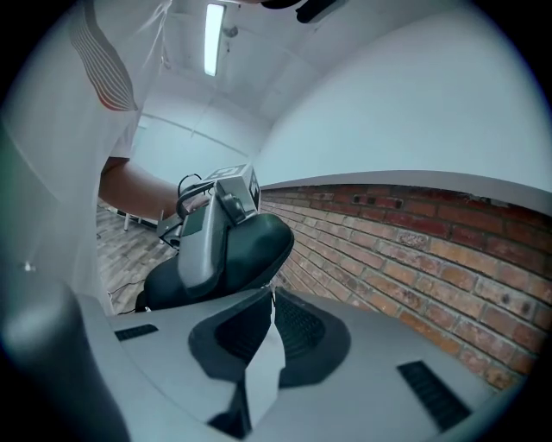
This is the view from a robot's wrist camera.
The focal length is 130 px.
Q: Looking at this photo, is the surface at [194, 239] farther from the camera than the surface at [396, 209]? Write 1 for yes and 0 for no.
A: 0
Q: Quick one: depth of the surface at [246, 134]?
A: 245 centimetres.
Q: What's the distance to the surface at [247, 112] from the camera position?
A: 234 centimetres.
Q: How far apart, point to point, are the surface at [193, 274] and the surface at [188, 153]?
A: 300 centimetres.
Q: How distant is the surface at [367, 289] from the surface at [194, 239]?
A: 54 centimetres.
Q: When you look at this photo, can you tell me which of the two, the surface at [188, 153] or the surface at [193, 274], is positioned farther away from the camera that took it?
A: The surface at [188, 153].
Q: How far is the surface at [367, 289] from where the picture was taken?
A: 38 centimetres.
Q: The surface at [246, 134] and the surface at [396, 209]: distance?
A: 299 centimetres.
